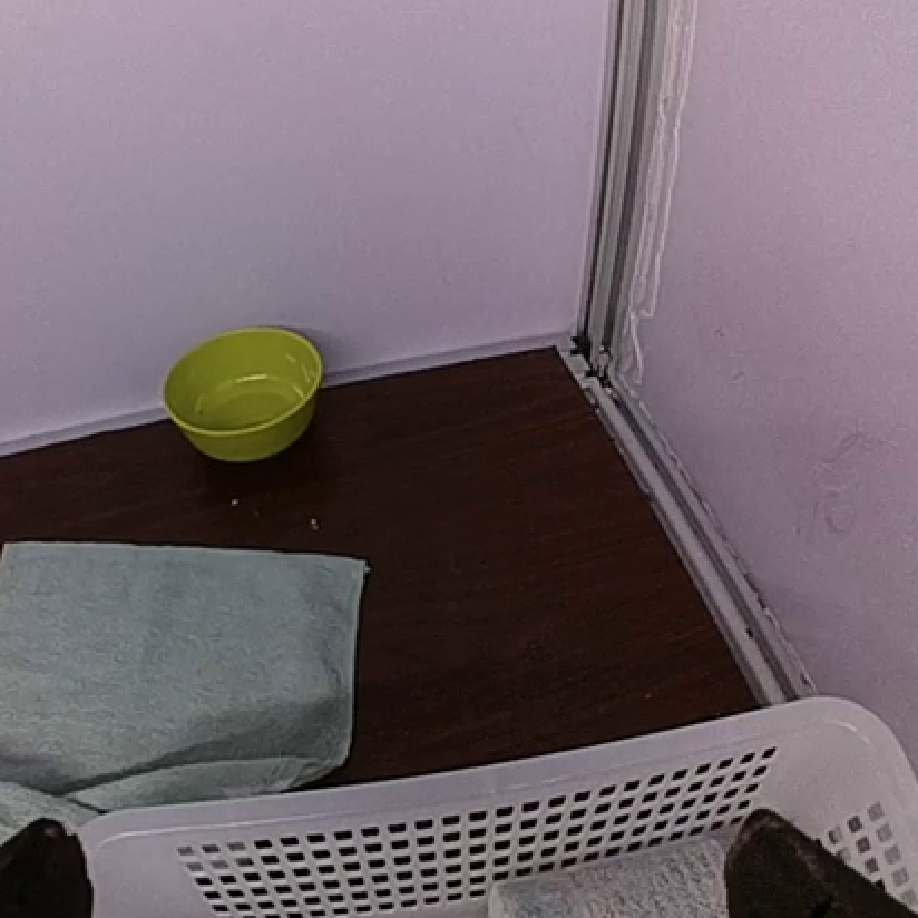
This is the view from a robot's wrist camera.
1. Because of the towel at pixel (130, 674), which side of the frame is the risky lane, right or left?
left
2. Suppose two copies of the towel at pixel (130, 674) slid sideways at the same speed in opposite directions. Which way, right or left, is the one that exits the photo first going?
left
